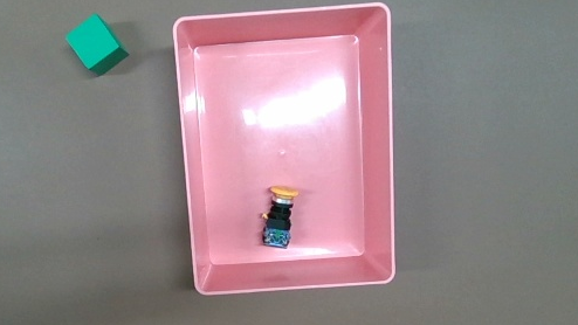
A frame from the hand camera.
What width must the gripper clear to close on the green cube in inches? approximately 2.2 inches
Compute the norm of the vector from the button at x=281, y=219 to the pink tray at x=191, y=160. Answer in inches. approximately 5.6 inches
